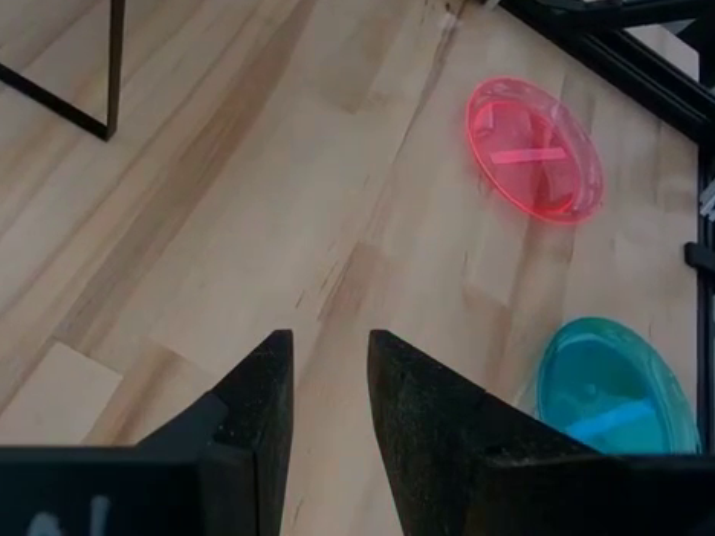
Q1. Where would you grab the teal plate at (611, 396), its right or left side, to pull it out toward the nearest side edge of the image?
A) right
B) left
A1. A) right

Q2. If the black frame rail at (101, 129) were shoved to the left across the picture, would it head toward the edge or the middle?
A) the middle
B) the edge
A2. B) the edge

